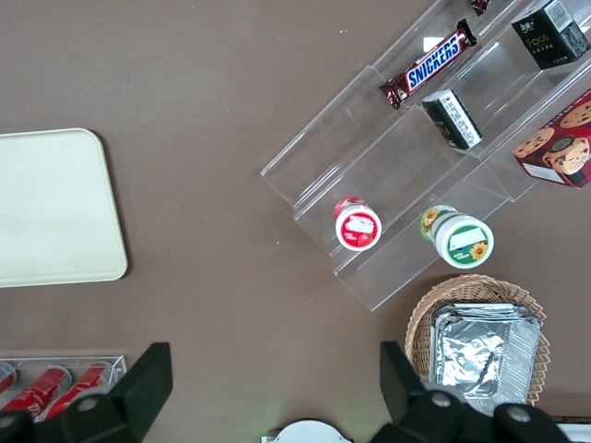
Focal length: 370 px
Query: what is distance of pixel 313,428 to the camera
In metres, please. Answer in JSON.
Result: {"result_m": 0.710}
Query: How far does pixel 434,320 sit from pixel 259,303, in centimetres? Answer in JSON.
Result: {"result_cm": 29.8}
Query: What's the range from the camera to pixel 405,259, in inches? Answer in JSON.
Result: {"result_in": 23.2}
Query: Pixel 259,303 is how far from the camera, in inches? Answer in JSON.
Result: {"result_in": 25.7}
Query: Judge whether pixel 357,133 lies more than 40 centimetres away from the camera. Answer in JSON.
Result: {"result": true}
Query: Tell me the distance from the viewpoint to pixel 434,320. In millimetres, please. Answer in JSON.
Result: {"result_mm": 603}
